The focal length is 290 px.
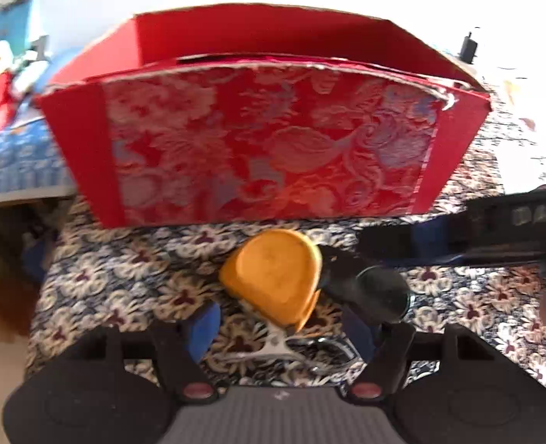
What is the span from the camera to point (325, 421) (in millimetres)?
48

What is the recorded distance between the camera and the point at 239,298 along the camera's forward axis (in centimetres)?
17.0

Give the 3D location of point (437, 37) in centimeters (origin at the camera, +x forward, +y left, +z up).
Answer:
(54.0, -41.9, 48.7)

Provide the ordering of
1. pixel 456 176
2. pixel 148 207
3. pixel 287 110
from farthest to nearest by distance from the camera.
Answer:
pixel 456 176, pixel 148 207, pixel 287 110

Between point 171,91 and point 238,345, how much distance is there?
143 millimetres

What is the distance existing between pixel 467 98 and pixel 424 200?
0.099 metres

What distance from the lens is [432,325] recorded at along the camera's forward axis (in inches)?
6.62

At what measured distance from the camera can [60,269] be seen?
0.178m

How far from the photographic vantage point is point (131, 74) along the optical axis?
111mm

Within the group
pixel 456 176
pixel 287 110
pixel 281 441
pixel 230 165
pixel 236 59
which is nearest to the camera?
pixel 281 441

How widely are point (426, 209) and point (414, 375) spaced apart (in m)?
0.141

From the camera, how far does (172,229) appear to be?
8.11 inches

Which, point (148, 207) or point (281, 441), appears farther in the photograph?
point (148, 207)

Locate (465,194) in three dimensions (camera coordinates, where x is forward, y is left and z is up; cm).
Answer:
(25.1, -20.1, 3.1)

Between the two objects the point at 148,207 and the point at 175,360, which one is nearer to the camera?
the point at 175,360

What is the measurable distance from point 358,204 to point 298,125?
0.287 feet

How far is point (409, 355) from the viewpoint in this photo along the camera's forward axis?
0.247ft

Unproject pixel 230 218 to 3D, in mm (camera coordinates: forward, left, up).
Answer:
(208, 31, 3)

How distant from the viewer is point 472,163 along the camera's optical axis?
286 millimetres

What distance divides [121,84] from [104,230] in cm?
13.0

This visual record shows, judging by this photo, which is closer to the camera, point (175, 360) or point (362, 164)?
point (175, 360)

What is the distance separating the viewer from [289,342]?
16.1cm

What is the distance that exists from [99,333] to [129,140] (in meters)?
0.107
